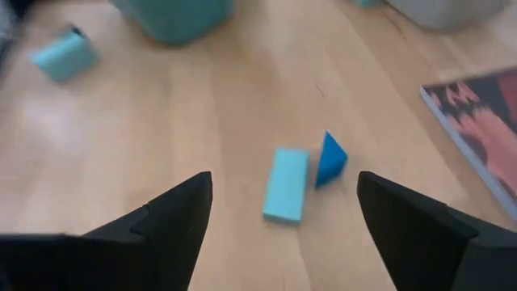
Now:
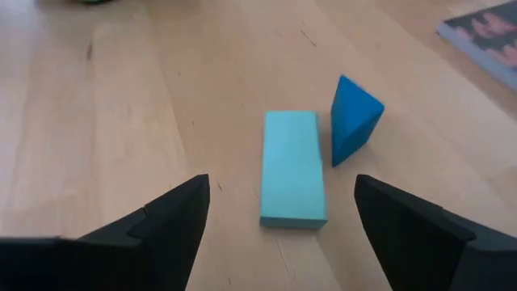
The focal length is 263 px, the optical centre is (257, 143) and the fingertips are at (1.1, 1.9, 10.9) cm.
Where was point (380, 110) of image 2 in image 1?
[343, 159]
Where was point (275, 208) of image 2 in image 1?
[272, 209]
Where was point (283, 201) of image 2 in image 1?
[276, 207]
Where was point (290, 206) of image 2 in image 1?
[280, 210]
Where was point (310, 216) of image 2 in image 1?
[292, 217]
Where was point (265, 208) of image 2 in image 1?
[266, 208]
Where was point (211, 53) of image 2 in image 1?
[249, 96]
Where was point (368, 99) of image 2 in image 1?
[339, 150]
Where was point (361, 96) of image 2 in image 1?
[335, 148]
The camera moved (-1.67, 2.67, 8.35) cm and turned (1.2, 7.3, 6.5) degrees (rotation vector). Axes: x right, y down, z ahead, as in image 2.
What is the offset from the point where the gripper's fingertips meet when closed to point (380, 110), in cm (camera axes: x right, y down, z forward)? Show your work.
Same point in image 1: (343, 159)
Lens distortion: small
Corrected for the turn = (343, 159) rotated by (-1.2, -7.3, -6.5) degrees = (309, 156)
Parallax in x = 309 - 380 = -71 px
Pixels from centre = 309 - 257 = 52 px
Depth = (focal length · move right - pixels from centre · move ahead) / parallax = (263 · (-1.67) - 52 · 8.35) / (-71) = (-439.21 - 434.2) / (-71) = -873.41 / (-71) = 12.3 cm
Right of the camera = (x - centre x) · depth / focal length = (380 - 257) · 12.3 / 263 = 5.8 cm
Down from the camera = (y - centre y) · depth / focal length = (110 - 143) · 12.3 / 263 = -1.5 cm
Offset = (right, down, depth) - fingertips = (5.8, -1.5, 12.3) - (1.1, 1.9, 10.9) = (4.7, -3.4, 1.4) cm
Between the fingers? no
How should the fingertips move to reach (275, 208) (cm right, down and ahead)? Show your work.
Same point in image 1: (272, 209)
Lens distortion: small
Corrected for the turn = (272, 209) rotated by (-1.2, -7.3, -6.5) degrees = (246, 215)
Parallax in x = 246 - 275 = -29 px
Pixels from centre = 246 - 257 = -11 px
Depth = (focal length · move right - pixels from centre · move ahead) / parallax = (263 · (-1.67) - (-11) · 8.35) / (-29) = (-439.21 - (-91.85)) / (-29) = -347.36 / (-29) = 12.0 cm
Right of the camera = (x - centre x) · depth / focal length = (275 - 257) · 12.0 / 263 = 0.8 cm
Down from the camera = (y - centre y) · depth / focal length = (208 - 143) · 12.0 / 263 = 3.0 cm
Offset = (right, down, depth) - fingertips = (0.8, 3.0, 12.0) - (1.1, 1.9, 10.9) = (-0.3, 1.1, 1.1) cm
Between the fingers? maybe
